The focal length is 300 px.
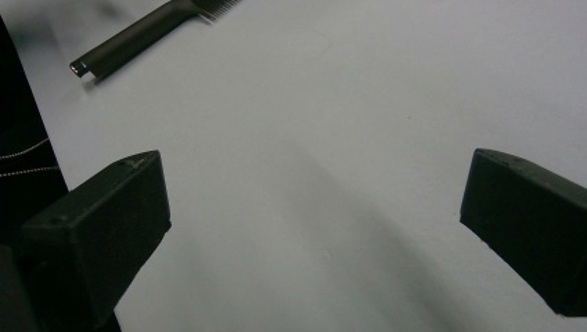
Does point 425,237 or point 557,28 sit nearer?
point 425,237

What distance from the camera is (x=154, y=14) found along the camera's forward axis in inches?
10.20

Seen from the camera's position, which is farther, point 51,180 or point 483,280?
point 51,180

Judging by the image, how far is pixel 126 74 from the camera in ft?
0.832

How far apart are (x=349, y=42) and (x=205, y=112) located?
11.2 cm

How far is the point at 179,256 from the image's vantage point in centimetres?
16.0

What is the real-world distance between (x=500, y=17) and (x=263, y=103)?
0.161m

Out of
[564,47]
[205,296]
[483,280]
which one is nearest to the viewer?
[483,280]

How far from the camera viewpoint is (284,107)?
0.194 m

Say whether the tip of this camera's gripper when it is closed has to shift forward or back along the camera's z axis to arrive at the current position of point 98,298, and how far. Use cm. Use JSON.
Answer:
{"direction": "back", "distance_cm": 5.1}

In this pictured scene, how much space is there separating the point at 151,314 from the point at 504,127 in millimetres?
201

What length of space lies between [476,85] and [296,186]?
0.117 m

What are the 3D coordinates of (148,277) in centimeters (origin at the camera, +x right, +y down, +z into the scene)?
(-7.6, 5.9, 15.8)

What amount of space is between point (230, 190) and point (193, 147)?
0.148 ft

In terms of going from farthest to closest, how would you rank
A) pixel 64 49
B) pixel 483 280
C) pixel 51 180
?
pixel 64 49 > pixel 51 180 > pixel 483 280

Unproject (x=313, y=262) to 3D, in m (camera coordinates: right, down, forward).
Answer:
(0.010, 0.045, 0.142)

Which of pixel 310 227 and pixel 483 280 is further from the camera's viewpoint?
pixel 310 227

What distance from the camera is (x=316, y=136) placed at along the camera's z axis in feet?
0.580

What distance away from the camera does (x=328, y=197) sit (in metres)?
0.156

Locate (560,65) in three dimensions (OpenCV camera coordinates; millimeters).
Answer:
(145, -55, 163)

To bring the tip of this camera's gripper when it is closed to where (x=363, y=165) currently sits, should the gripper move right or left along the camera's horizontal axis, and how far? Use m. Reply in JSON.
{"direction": "right", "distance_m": 0.029}

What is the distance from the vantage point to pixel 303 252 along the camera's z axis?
0.476 feet

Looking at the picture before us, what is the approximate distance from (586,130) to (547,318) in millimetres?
92

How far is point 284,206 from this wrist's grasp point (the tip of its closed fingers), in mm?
51

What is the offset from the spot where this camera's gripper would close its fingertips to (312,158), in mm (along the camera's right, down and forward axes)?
(2, -11, 58)

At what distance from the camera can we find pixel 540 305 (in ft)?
0.372

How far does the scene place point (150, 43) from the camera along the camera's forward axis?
0.264 metres
